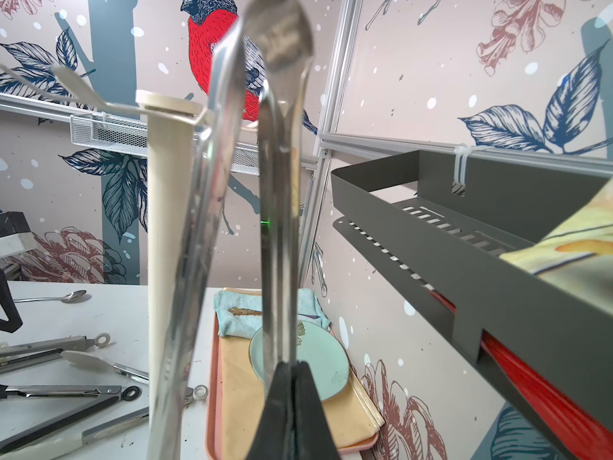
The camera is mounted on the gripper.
depth of the point at (52, 412) (centimetres): 34.7
estimated depth of the point at (13, 294) (centimetres): 51.0
distance camera to the point at (568, 28) (centimetres): 25.4
lens-to-point at (417, 151) distance (centimetres): 31.7
